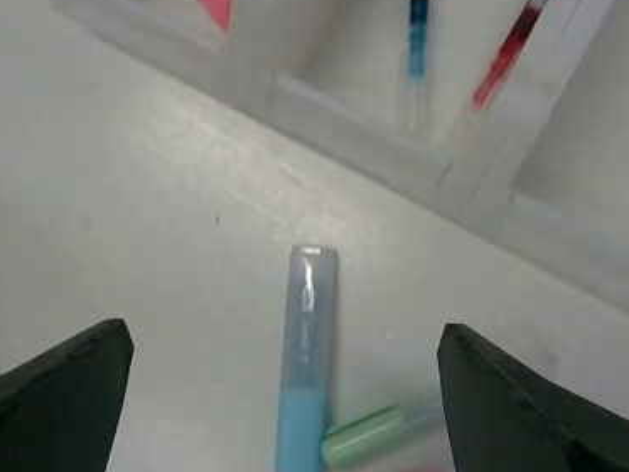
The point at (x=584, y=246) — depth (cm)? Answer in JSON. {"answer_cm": 28.6}
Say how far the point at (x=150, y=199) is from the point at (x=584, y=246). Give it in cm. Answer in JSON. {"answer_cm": 22.3}
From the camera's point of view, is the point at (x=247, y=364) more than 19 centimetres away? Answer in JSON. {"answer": true}
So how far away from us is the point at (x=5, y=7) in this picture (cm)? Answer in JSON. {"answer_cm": 39.1}
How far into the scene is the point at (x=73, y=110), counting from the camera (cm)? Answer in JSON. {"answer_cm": 37.9}
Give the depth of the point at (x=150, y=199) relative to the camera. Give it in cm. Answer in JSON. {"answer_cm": 36.6}
